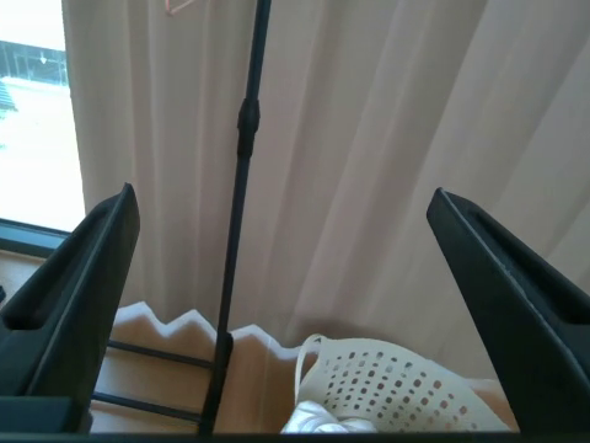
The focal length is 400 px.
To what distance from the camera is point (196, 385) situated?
121.1cm

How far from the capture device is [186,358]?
1.27 meters

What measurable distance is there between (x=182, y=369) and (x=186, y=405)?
123 millimetres

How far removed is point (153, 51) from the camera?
833 mm

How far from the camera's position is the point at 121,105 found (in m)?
0.93

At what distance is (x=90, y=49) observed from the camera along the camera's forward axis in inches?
33.10

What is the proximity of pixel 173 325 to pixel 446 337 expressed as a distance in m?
0.88

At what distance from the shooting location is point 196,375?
1238mm

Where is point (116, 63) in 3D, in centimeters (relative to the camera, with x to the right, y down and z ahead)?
(-41.0, -36.2, 86.7)

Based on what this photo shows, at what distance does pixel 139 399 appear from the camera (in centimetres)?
113.6

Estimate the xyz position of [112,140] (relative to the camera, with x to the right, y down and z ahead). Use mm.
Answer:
(-472, -208, 980)

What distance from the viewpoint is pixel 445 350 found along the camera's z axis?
1.12m

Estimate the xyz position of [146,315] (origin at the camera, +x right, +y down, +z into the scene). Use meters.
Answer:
(-0.536, 0.340, 1.385)

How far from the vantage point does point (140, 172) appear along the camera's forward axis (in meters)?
1.01
